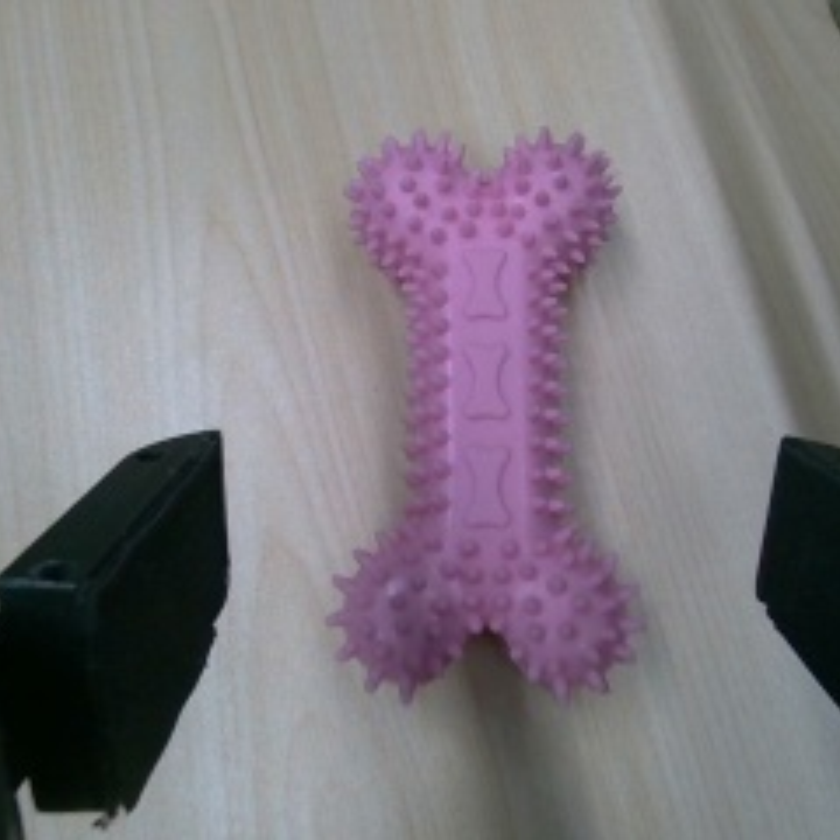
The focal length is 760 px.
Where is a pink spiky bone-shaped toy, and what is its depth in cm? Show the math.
Location: (484, 565)
Edges: (483, 176), (483, 628)
Size in pixels = 628 − 176 = 452 px
Real size ≈ 9.2 cm
Depth = focal length × real size ÷ size in pixels = 760 × 9.2 ÷ 452 = 15.5 cm
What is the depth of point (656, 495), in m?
0.169
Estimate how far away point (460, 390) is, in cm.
14.9
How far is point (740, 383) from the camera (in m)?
0.174
